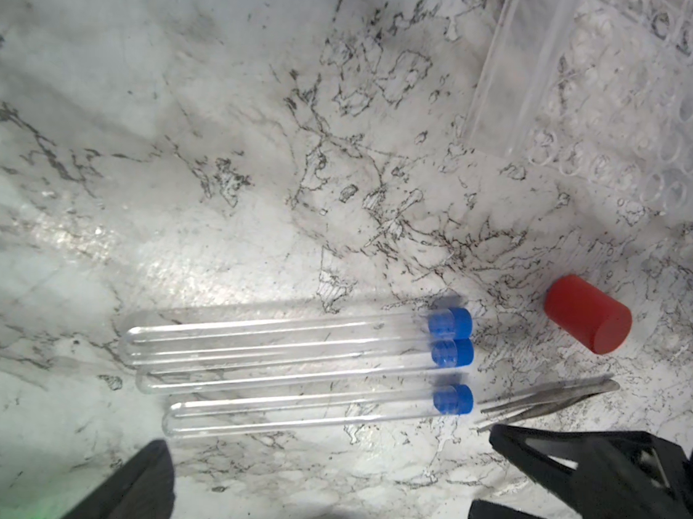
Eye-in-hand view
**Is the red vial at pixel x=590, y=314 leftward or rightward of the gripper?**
Right

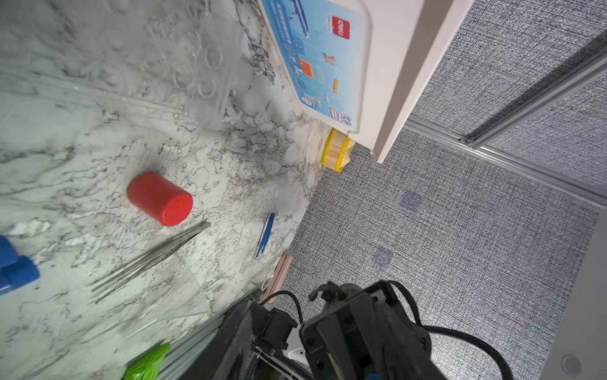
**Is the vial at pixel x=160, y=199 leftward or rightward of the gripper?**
Left

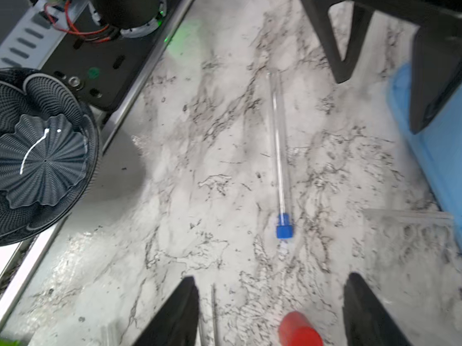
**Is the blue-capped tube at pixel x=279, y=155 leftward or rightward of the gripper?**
Right

